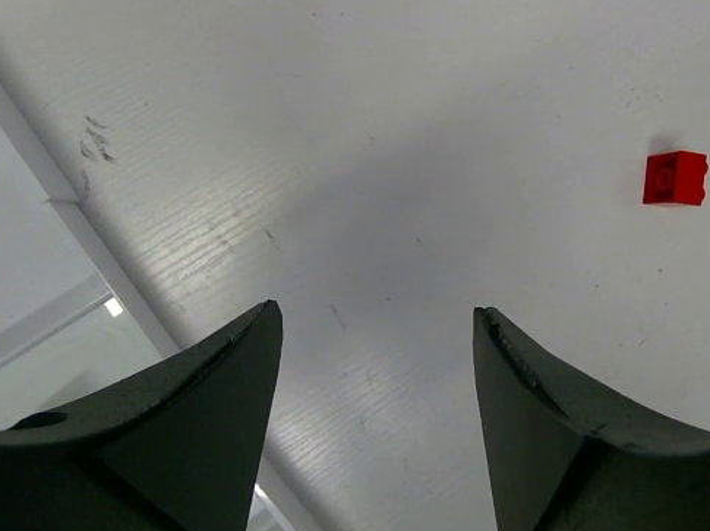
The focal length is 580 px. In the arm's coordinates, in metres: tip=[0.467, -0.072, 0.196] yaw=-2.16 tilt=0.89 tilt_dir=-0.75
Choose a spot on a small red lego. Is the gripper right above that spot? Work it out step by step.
Small red lego: pixel (674, 182)
Going straight down, the gripper lands at: (329, 275)
Offset right in the picture ≈ 0.204 m
Offset up in the picture ≈ 0.057 m
Picture right, in the arm's axes = (cos(yaw), sin(yaw)) = (cos(-2.16), sin(-2.16)) = (-0.556, -0.831)
Picture up, in the arm's axes = (-sin(yaw), cos(yaw)) = (0.831, -0.556)
Move = offset right · picture right + offset up · picture up = 0.204 · (-0.556, -0.831) + 0.057 · (0.831, -0.556) = (-0.066, -0.201) m
New position = tip + move = (0.467, -0.072) + (-0.066, -0.201) = (0.401, -0.273) m
Distance to move = √((-0.066)² + (-0.201)²) = 0.212 m
Lined up (within 0.02 m)? 0.212 ≥ 0.02, so no
